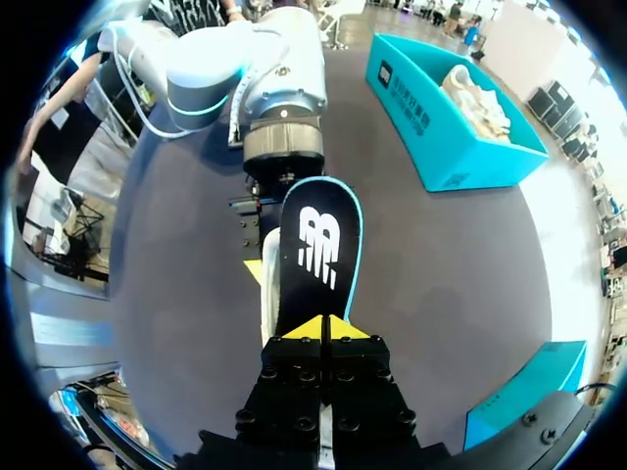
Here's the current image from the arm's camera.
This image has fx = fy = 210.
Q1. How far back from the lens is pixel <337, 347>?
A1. The depth is 0.083 metres.

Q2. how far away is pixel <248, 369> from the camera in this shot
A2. I'd say 0.223 metres.

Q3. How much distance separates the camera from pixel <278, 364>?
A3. It's roughly 0.072 metres from the lens.

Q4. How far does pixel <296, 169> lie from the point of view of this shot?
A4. It's 0.153 metres away.

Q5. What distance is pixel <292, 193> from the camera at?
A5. Maybe 0.132 metres.

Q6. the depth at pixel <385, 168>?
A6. Pixel <385, 168> sits about 0.318 metres away.

